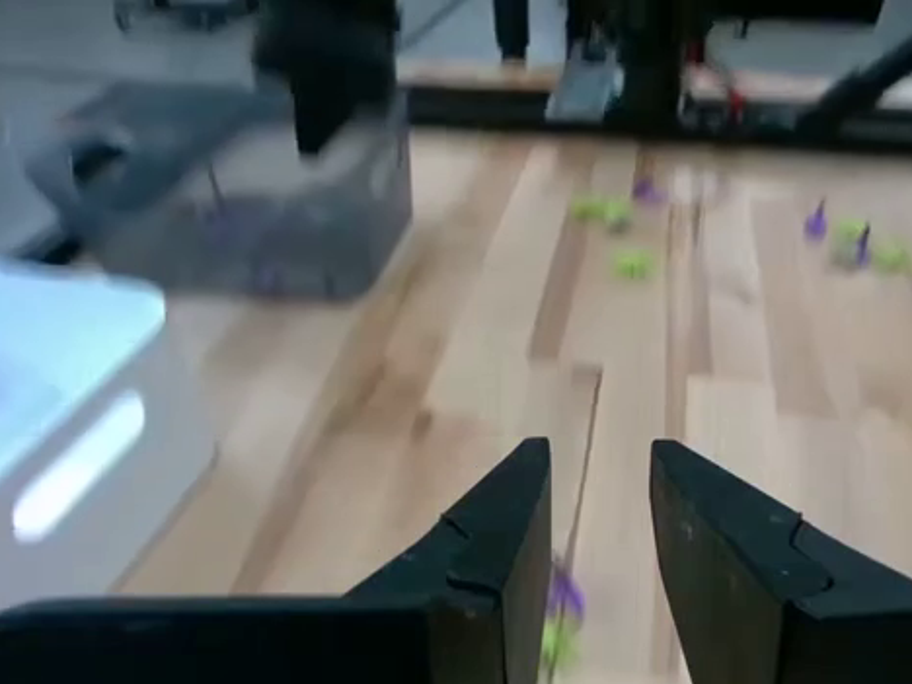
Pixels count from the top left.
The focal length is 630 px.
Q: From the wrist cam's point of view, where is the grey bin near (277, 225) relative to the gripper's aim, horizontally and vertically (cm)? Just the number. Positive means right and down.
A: [-16, -1]
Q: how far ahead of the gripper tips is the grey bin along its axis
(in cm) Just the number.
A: 25
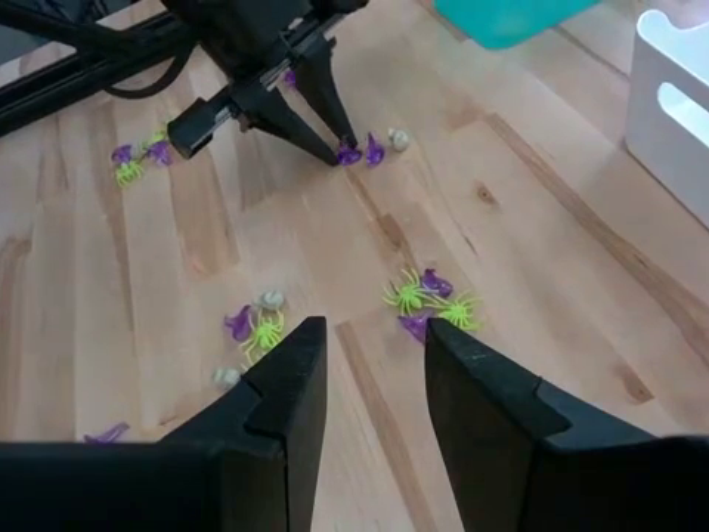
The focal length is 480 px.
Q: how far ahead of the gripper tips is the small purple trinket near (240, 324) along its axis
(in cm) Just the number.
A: 18
